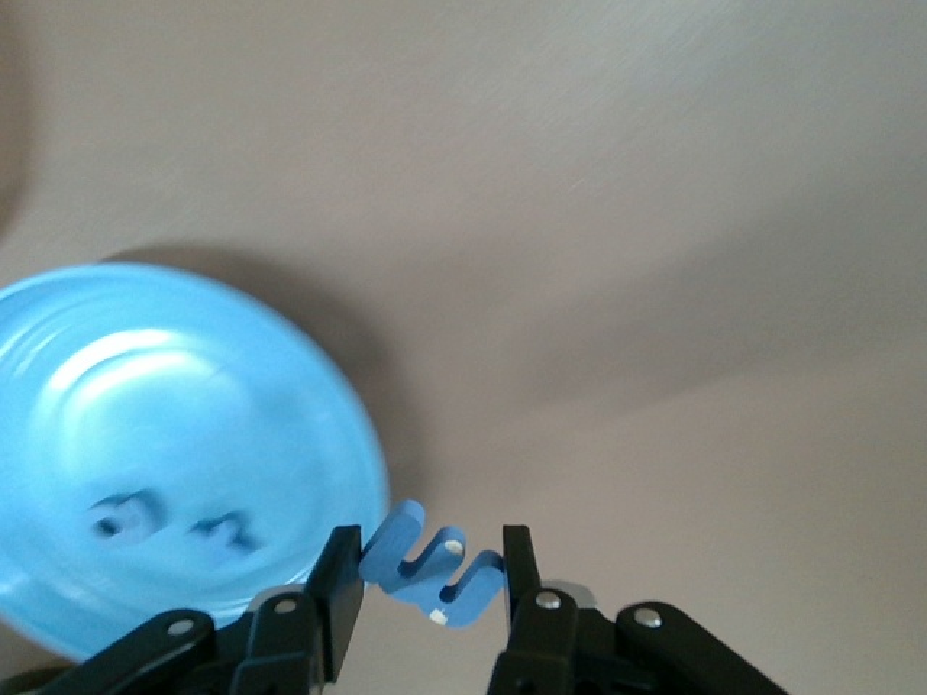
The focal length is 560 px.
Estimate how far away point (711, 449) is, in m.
0.26
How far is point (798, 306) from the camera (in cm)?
23.8
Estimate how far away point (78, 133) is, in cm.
21.8
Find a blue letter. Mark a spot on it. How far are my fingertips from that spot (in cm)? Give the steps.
Where the fingertips would meet: at (430, 553), depth ≈ 16.4 cm
Blue letter: at (430, 569), depth ≈ 14.7 cm
Ahead = object depth − fingertip depth = 14.7 − 16.4 = -1.7 cm
Right of the fingertips ≈ 0.1 cm
Down from the fingertips ≈ -0.2 cm
Straight-line distance = √(ahead² + right² + down²) = √((-1.7)² + 0.1² + (-0.2)²) = 1.7 cm
